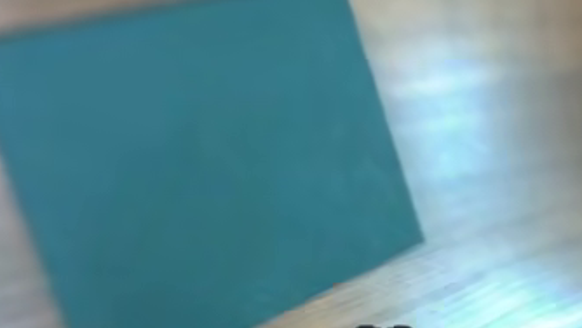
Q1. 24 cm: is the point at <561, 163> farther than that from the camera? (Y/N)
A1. Y

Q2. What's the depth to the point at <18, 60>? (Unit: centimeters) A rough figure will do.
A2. About 28 cm.

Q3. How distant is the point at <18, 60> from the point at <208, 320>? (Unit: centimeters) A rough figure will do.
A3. Somewhere around 16 cm.

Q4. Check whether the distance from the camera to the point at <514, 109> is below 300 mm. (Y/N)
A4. N

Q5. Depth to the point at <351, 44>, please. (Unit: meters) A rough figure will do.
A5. Somewhere near 0.34 m.

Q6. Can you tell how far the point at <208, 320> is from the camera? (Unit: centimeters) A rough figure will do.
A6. Somewhere near 31 cm.

